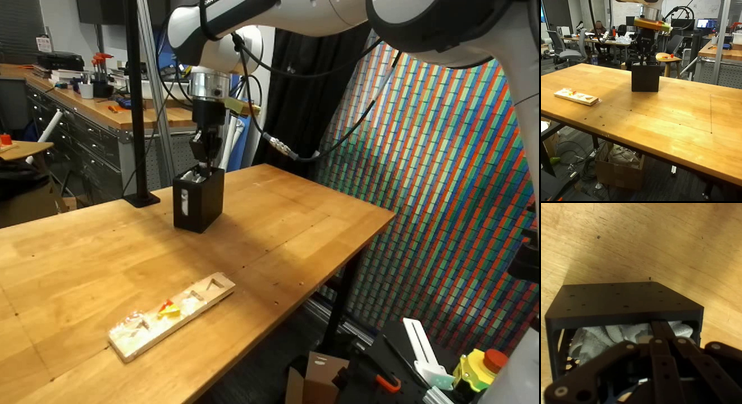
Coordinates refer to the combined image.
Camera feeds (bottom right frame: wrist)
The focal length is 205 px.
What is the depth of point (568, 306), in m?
0.183
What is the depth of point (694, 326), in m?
0.181
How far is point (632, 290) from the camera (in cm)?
24.1
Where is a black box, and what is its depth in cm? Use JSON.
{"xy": [620, 299], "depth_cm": 20.5}
